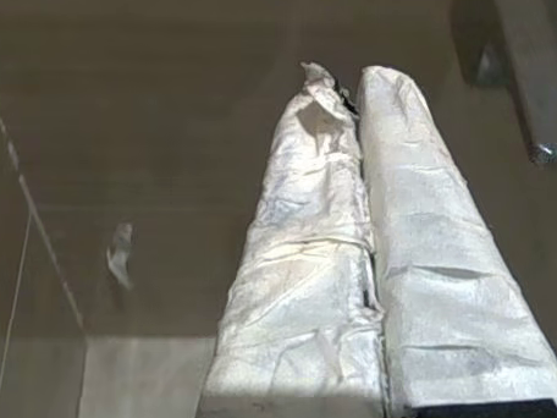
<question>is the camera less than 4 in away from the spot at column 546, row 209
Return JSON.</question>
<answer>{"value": false}</answer>
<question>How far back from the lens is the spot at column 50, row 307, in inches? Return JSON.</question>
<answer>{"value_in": 29.8}</answer>
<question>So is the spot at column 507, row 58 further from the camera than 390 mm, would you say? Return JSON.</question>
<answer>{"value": false}</answer>
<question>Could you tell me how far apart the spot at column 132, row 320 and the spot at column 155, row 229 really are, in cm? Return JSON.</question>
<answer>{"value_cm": 20.3}</answer>
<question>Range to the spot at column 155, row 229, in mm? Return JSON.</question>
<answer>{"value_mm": 725}</answer>
